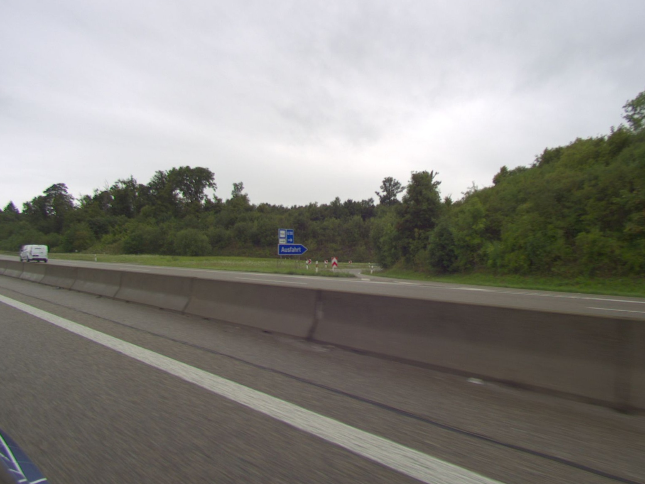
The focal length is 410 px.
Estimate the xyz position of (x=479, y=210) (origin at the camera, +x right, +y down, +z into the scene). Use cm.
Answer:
(1277, -248, 3326)

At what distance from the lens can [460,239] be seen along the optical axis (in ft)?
111

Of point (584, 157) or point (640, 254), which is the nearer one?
point (640, 254)

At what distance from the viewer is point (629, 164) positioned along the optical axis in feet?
89.7

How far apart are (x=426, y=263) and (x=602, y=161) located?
16.2 metres

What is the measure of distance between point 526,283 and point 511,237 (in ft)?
13.3

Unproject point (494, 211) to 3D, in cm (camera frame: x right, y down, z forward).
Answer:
(1473, -254, 3509)

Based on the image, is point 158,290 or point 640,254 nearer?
point 158,290

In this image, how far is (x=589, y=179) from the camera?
97.3ft

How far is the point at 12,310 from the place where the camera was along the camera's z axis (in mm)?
10049

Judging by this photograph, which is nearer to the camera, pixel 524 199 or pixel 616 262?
pixel 616 262

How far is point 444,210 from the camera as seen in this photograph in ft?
143

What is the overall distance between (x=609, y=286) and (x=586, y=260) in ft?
6.94

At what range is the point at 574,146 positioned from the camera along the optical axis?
3689cm

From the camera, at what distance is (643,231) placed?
23.2 m

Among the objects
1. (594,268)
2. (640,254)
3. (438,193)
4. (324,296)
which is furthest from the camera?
(438,193)

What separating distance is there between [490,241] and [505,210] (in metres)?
3.19

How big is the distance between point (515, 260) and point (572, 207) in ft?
21.1

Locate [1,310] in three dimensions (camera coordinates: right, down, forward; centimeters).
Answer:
(-777, 160, 1027)

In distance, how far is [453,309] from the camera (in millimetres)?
10951

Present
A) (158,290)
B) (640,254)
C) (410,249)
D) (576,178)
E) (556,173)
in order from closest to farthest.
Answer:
1. (158,290)
2. (640,254)
3. (576,178)
4. (556,173)
5. (410,249)

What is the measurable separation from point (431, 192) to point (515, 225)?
15617 millimetres

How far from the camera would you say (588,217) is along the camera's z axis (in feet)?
88.4
